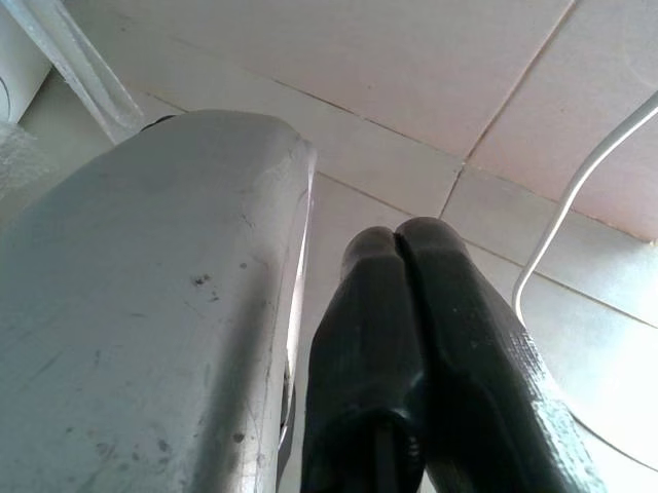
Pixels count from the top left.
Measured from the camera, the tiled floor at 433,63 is 15 in away.
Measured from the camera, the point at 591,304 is 17 in away.
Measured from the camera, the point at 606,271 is 17 in away.
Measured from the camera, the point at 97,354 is 3 in away.
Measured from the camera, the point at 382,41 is 15 in away.
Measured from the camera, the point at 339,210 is 17 in away.
